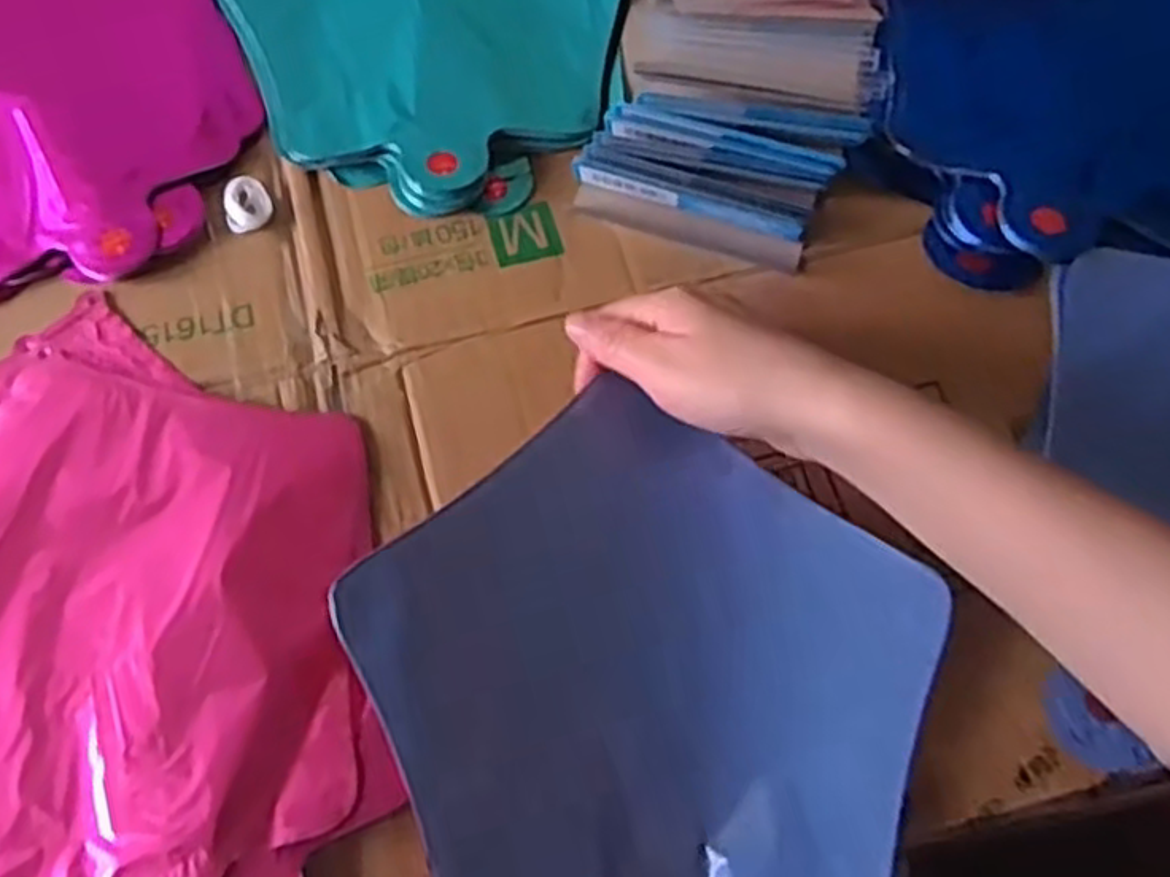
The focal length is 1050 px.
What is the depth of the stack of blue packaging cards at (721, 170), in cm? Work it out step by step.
Opposite edges: (592, 135), (823, 199)
True span ≈ 12.0 cm
Span in pixels = √((823 − 592)² + (199 − 135)²) = 240 px
Distance from the camera = focal length × true span ÷ span in pixels = 1050 × 12.0 ÷ 240 = 52.5 cm
